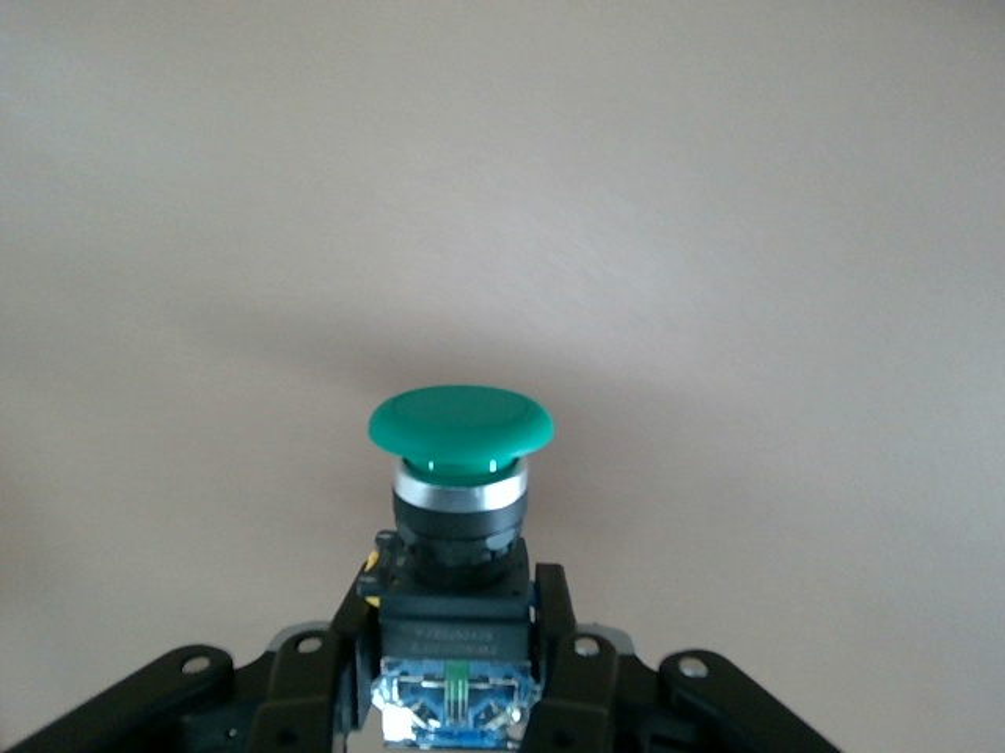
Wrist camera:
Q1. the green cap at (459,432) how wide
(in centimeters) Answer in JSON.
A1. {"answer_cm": 3.8}

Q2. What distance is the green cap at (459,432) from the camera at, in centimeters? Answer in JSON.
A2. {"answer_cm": 12.3}

